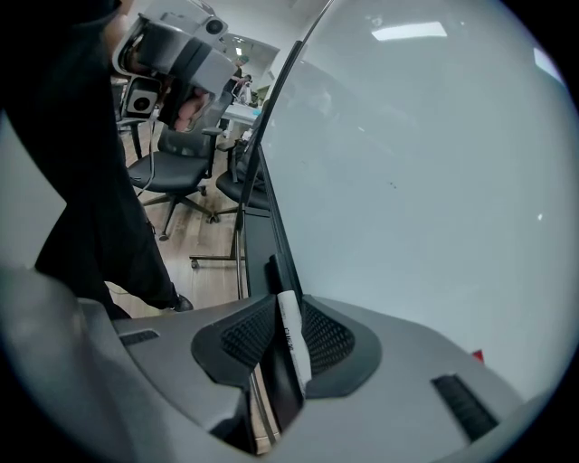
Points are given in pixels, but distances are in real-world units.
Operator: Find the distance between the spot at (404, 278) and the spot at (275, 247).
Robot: The spot at (275, 247) lies at a distance from the spot at (404, 278) of about 5.1 in.
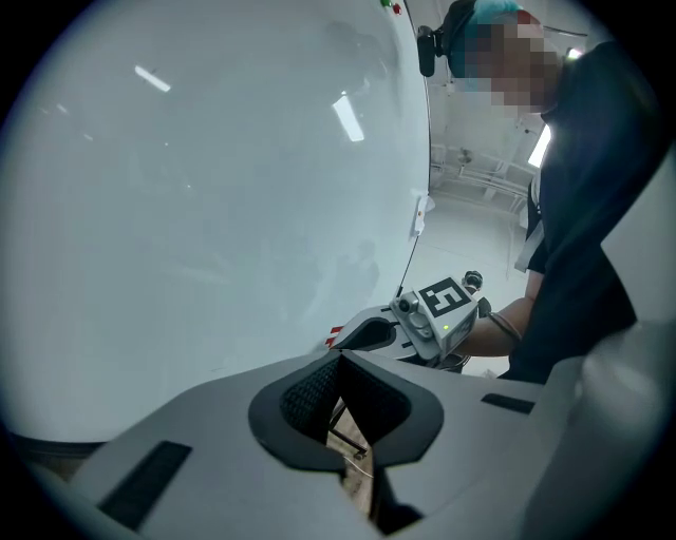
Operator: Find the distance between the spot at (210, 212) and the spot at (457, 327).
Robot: The spot at (457, 327) lies at a distance from the spot at (210, 212) of about 9.5 in.
